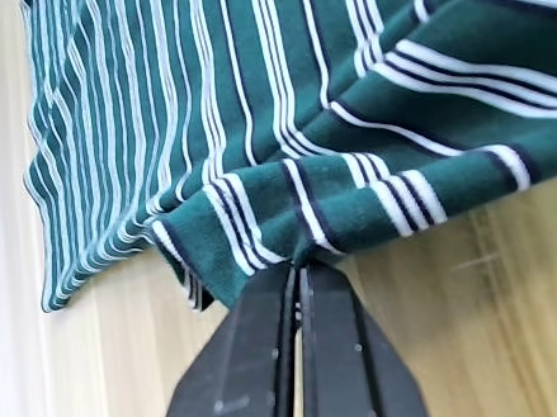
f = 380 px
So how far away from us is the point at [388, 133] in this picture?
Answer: 95 millimeters.
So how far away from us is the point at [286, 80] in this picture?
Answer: 132 millimeters.
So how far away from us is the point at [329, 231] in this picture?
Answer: 89 millimeters.
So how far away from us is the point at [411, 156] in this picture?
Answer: 93 millimeters.
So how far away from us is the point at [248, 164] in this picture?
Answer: 130 millimeters.
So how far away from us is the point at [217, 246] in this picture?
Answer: 118 millimeters.
